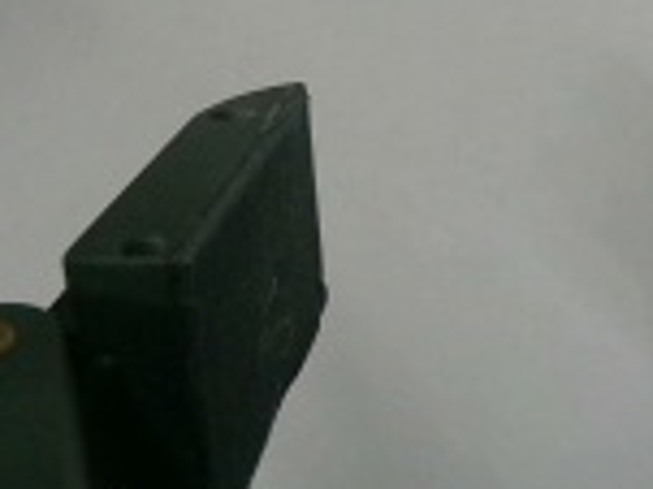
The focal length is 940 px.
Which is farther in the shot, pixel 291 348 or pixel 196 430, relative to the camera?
pixel 291 348

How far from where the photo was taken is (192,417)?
78 mm

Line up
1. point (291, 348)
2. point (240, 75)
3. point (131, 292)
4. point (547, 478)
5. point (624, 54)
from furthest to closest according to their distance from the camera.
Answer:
1. point (240, 75)
2. point (624, 54)
3. point (547, 478)
4. point (291, 348)
5. point (131, 292)

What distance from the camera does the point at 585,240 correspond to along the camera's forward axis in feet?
0.50

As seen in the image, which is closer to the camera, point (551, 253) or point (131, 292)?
point (131, 292)

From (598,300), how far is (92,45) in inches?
5.69

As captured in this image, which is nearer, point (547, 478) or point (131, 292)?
point (131, 292)

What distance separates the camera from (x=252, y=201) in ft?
0.29

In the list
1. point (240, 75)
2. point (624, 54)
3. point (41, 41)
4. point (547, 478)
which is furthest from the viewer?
point (41, 41)

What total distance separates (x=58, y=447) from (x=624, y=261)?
105mm

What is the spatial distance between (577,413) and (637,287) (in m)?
0.02

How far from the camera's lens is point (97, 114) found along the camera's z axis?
22.7cm

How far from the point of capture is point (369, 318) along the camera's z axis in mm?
170

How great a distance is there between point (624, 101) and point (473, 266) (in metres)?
0.04

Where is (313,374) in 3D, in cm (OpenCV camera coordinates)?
(-0.1, 2.3, 17.1)

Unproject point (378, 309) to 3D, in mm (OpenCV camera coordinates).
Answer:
(10, 11, 169)

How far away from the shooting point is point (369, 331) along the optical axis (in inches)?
6.64

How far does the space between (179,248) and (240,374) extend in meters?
0.01

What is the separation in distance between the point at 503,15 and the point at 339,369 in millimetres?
75

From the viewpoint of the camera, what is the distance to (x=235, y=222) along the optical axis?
8.3cm

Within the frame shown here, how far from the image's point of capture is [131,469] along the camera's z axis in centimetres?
8.2

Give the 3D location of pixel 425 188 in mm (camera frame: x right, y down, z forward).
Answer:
(19, -10, 174)

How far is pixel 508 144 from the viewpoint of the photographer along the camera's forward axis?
168 millimetres
